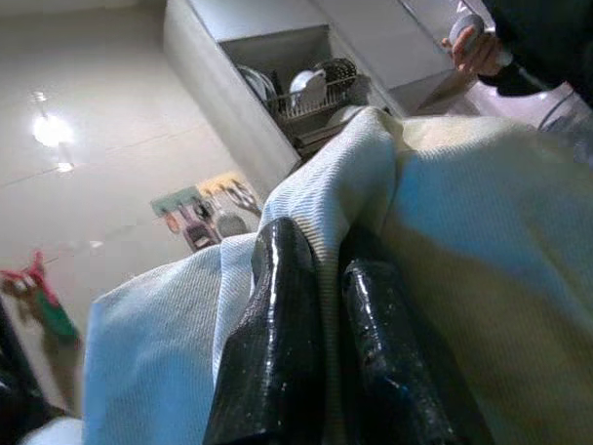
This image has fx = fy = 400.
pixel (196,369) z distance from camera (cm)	9.9
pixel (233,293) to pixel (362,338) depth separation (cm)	4.1
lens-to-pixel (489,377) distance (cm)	8.0
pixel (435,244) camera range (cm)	9.7
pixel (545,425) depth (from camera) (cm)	7.4
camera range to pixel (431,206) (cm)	10.0
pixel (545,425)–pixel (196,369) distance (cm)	7.6
